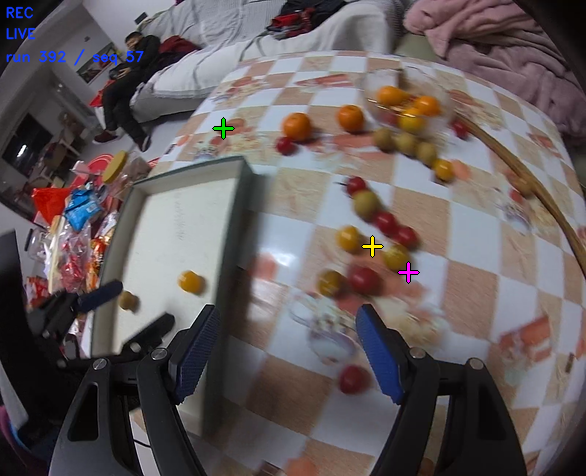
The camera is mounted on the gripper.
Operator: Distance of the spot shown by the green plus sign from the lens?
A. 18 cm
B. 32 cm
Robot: B
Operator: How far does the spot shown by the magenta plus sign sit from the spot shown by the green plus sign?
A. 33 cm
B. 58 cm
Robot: A
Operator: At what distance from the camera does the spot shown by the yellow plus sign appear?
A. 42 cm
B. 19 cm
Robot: B
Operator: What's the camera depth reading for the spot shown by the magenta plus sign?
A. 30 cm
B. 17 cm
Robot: B
